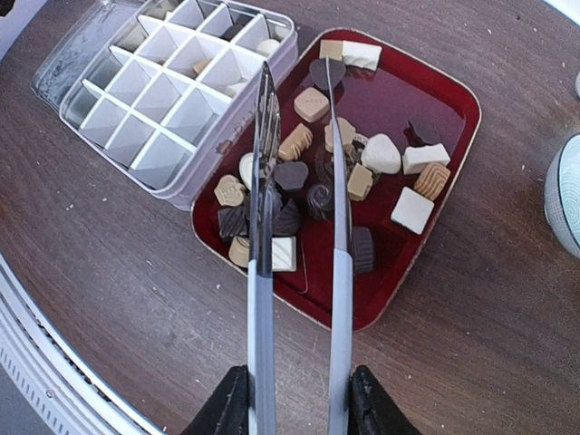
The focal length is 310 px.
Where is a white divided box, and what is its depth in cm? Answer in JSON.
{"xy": [131, 92], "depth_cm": 25.6}
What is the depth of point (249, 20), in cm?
25.1
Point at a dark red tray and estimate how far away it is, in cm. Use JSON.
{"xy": [379, 101], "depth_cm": 25.8}
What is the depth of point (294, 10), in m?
0.291
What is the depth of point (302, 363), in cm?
22.4
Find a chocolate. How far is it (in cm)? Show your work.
Position in the image: (321, 195)
Opposite edges: (320, 184), (320, 219)
Apparent size = 219 - 184 = 35 px
Physical size ≈ 2.7 cm
Distance = focal length × physical size / apparent size = 310 × 2.7 / 35 = 23.9 cm
